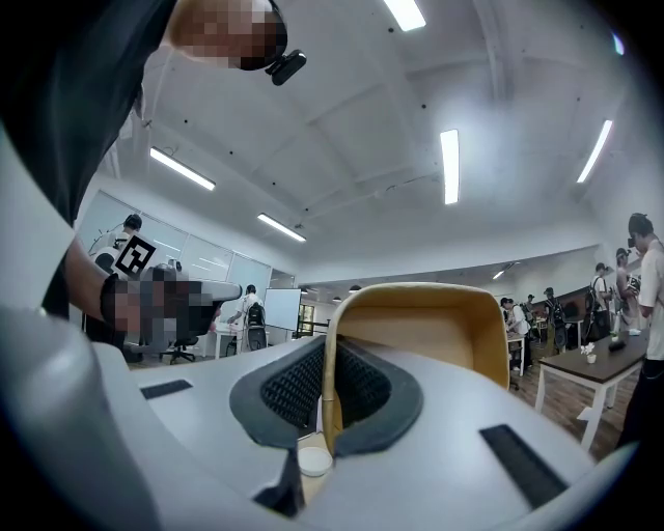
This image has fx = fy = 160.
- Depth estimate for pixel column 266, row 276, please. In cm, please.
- approximately 419.6cm
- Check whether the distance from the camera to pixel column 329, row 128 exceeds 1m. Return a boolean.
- true
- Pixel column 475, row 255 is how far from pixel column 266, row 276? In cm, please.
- approximately 505.4cm
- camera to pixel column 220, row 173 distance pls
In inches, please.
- approximately 105.5in
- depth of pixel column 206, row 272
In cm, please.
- approximately 299.4cm
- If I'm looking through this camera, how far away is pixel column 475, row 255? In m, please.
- approximately 2.544m
